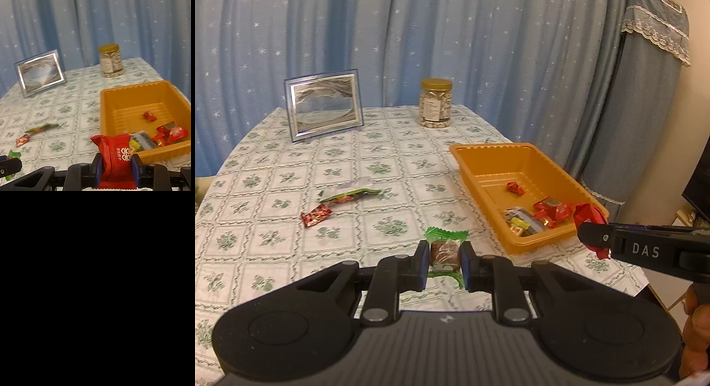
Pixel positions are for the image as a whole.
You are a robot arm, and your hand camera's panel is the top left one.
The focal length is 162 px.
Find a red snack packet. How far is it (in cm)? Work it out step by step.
Pixel: (116, 153)
Edges: (111, 136), (115, 189)
Apparent size = √((115 − 111)² + (189 − 136)²) = 53 px
Physical size ≈ 4.8 cm
Depth = focal length × physical size ÷ apparent size = 162 × 4.8 ÷ 53 = 14.7 cm
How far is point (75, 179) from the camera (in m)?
0.077
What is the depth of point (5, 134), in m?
0.479
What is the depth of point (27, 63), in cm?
63.2
